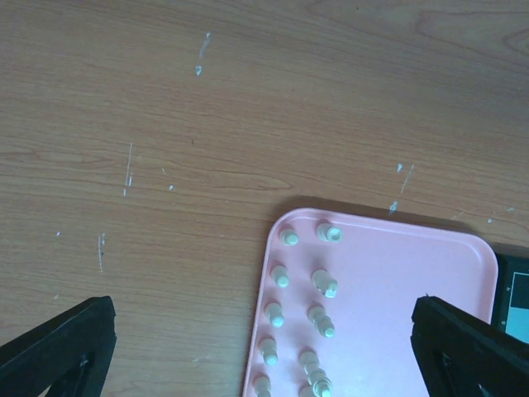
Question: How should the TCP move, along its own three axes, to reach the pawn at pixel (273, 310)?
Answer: right 0.9cm; down 13.4cm; forward 14.3cm

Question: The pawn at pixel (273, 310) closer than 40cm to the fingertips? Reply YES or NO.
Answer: YES

